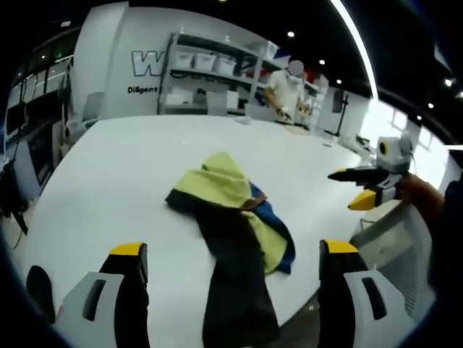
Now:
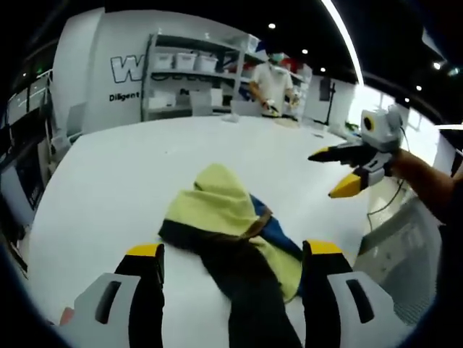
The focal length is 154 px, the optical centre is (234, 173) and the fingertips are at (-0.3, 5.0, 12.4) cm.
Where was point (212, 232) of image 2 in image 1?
[211, 202]
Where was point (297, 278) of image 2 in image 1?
[280, 253]
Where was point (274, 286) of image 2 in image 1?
[257, 254]
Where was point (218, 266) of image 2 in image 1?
[212, 230]
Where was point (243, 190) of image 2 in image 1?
[243, 174]
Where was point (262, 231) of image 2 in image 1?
[255, 209]
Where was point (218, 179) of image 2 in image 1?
[223, 163]
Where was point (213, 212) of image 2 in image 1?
[215, 188]
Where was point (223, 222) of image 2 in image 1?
[222, 196]
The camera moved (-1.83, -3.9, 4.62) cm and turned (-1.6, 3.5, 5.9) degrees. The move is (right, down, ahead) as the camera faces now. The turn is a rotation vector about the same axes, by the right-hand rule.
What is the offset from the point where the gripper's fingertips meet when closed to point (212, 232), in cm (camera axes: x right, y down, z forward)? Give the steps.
Same point in image 1: (211, 202)
Lens distortion: too large to triangulate
Estimated depth ≈ 21.2 cm
Right of the camera ≈ -3.2 cm
Down from the camera ≈ 8.6 cm
Offset = (right, down, depth) - fingertips = (-3.2, 8.6, 21.2) - (-0.3, 5.0, 12.4) = (-2.9, 3.6, 8.8) cm
Is that point where the fingertips would close? no
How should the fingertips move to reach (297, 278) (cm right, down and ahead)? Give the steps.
Same point in image 1: (280, 253)
Lens distortion: too large to triangulate
Estimated depth ≈ 16.7 cm
Right of the camera ≈ 8.9 cm
Down from the camera ≈ 14.8 cm
Offset = (right, down, depth) - fingertips = (8.9, 14.8, 16.7) - (-0.3, 5.0, 12.4) = (9.2, 9.8, 4.3) cm
Is that point where the fingertips would close? no
